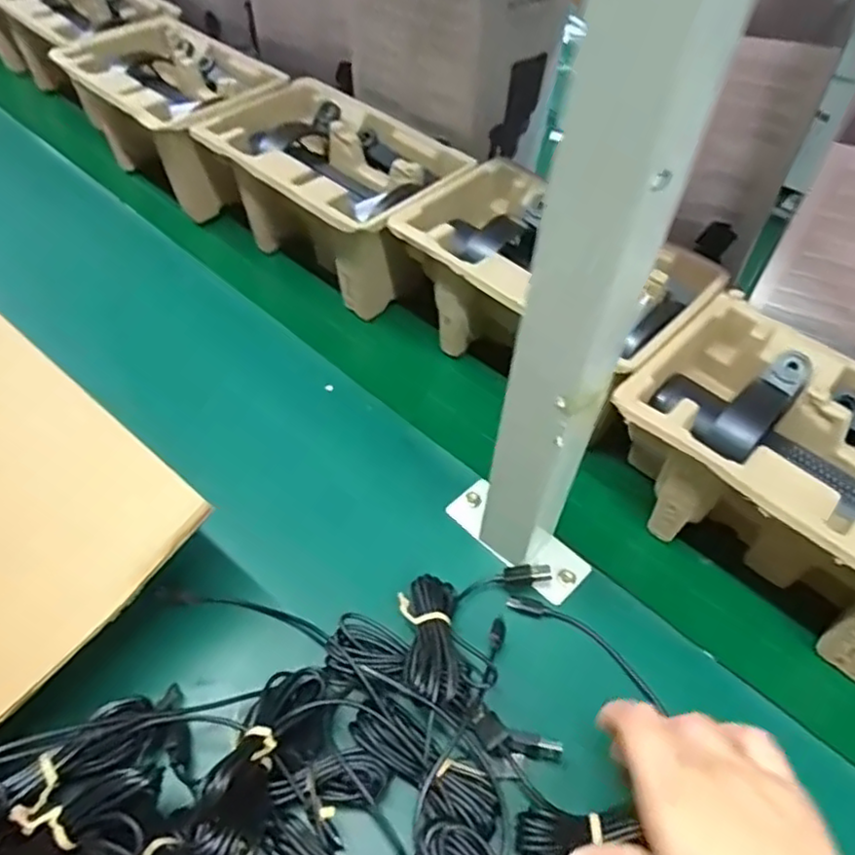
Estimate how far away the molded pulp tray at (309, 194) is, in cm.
61.7
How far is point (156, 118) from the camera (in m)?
0.65
